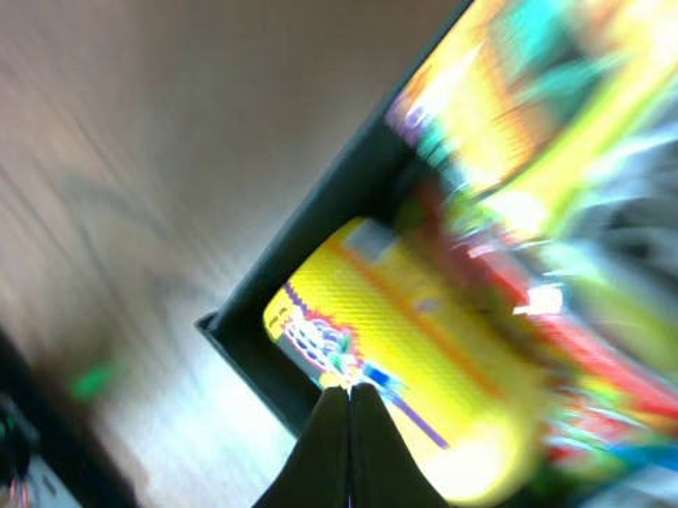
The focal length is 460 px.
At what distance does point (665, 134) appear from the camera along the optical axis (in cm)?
8.6

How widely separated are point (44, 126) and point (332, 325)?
26.2 cm

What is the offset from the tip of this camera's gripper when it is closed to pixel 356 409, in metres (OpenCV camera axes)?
(0.002, -0.007, -0.016)

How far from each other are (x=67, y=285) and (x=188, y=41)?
0.634 ft

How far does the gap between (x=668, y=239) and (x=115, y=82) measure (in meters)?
0.27

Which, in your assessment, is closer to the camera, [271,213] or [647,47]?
[647,47]

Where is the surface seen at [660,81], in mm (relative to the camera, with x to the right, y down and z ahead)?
(61, -33, 85)

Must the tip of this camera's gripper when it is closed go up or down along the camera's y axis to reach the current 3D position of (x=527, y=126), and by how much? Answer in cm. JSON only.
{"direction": "up", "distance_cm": 6.2}

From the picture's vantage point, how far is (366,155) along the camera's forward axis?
0.425 feet

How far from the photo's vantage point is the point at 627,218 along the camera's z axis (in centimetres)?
9.1

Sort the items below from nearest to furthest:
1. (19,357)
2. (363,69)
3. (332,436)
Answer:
(332,436) → (363,69) → (19,357)

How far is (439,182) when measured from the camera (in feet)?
0.55

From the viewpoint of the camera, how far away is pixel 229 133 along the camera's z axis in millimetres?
231

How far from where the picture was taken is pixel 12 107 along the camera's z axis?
303 mm

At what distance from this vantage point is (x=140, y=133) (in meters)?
0.26

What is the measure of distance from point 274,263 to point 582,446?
5.32 inches

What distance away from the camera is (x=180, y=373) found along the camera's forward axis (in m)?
0.29

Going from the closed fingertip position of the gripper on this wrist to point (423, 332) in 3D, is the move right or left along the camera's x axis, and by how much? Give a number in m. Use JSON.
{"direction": "right", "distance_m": 0.025}

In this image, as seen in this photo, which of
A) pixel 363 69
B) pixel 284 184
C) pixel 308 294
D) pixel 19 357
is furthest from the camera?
pixel 19 357

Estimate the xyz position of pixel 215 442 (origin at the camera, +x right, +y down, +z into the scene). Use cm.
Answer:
(-7.8, 11.8, 28.8)

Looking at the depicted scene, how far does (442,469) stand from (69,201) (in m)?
0.28

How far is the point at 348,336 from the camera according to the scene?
13.9cm

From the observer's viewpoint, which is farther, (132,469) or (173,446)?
(132,469)

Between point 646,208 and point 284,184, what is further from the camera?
point 284,184

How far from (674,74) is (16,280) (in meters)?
0.41

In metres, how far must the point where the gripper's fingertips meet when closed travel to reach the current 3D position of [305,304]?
0.05

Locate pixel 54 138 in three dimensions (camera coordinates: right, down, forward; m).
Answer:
(-0.181, -0.073, 0.291)
